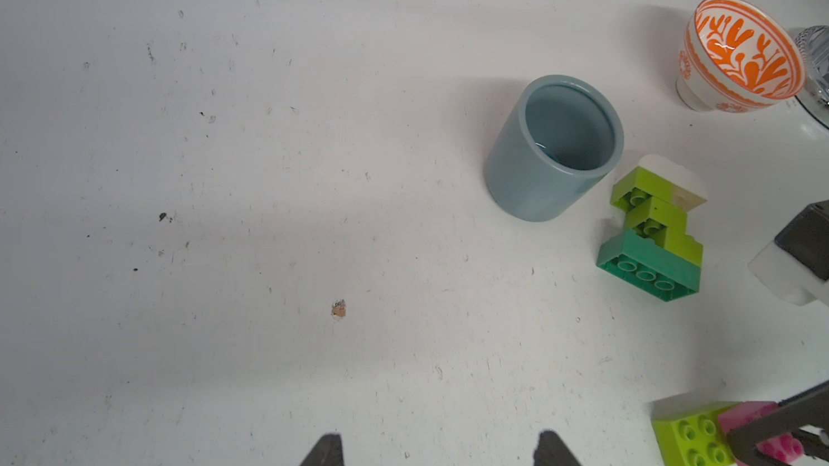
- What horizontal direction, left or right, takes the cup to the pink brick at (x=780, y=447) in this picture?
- Right.
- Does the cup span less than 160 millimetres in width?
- Yes.
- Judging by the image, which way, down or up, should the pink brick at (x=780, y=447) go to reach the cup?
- Up.
